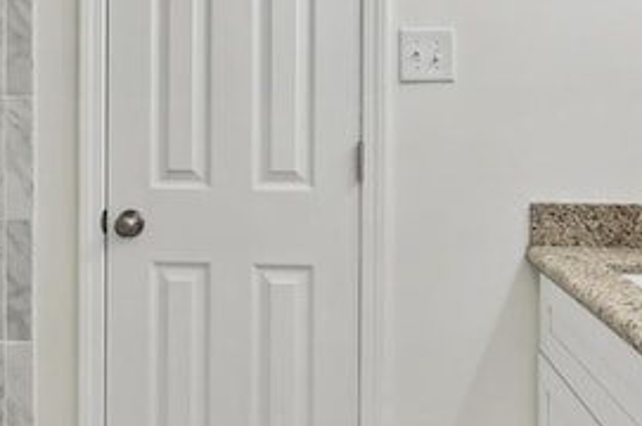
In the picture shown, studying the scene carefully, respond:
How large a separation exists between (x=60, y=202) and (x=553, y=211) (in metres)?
1.17

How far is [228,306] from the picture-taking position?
1.78 meters

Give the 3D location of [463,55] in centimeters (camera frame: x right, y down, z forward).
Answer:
(33, -37, 170)

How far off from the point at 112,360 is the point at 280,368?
406mm

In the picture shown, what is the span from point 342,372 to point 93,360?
1.94ft

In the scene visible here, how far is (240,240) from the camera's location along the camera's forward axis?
1.76m

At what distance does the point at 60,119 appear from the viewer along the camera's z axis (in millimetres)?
1747

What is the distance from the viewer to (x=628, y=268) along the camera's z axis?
1566 mm

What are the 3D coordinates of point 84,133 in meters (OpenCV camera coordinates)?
(-0.57, -0.19, 1.73)

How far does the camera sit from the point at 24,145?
1.74m

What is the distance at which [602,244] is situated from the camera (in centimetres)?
175

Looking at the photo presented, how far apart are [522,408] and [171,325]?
0.84 m

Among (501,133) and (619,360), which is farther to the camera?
(501,133)

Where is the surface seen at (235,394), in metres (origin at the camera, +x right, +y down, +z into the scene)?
(-0.20, 0.41, 1.80)

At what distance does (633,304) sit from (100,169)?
1.18 meters

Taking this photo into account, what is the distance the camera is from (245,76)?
1706 mm

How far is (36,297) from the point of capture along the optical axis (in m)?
1.81

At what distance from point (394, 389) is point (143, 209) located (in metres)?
0.72

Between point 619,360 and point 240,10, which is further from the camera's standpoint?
point 240,10

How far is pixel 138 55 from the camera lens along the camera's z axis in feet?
5.62
